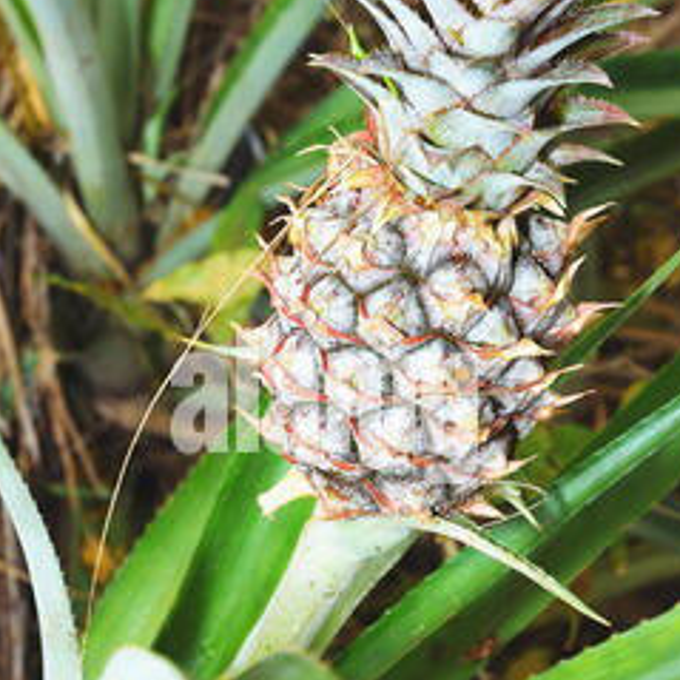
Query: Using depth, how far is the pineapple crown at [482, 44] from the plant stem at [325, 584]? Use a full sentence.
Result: The Euclidean distance from the pineapple crown at [482, 44] to the plant stem at [325, 584] measures 21.0 centimetres.
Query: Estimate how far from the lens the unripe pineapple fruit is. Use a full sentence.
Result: The range from the camera to the unripe pineapple fruit is 56.9 centimetres.
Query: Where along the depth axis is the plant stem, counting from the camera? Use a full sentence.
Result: The distance from the camera to the plant stem is 65.9 centimetres.
